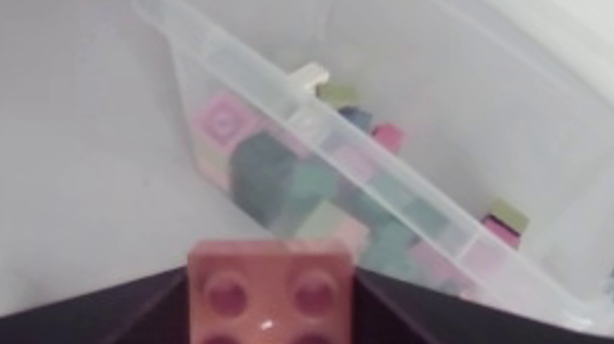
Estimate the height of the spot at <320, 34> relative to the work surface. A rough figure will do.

roughly 59 mm

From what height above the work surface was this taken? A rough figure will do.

roughly 336 mm

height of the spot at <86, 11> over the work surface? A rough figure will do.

roughly 0 mm

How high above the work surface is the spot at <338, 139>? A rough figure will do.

roughly 172 mm

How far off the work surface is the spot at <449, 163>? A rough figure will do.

roughly 21 mm

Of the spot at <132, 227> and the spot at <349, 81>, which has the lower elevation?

the spot at <132, 227>

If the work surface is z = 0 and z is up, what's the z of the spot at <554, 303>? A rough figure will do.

roughly 175 mm

